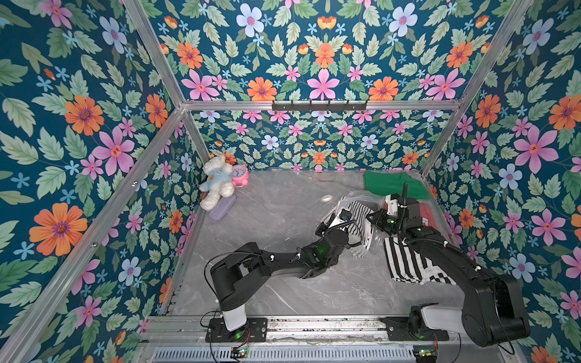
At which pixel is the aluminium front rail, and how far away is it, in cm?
(186, 328), 76.8 cm
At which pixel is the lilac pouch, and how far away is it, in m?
(224, 204), 1.045 m
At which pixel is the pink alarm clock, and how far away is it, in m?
(240, 173), 1.188 m
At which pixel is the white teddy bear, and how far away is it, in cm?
(218, 182), 107.8 cm
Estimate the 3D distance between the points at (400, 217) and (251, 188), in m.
0.752
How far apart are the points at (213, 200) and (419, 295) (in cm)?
94.6
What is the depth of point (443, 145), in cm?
109.4
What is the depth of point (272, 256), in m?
0.514
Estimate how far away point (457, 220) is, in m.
1.013
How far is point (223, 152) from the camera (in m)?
1.168
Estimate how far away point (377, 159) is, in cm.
120.4
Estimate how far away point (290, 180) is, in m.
1.193
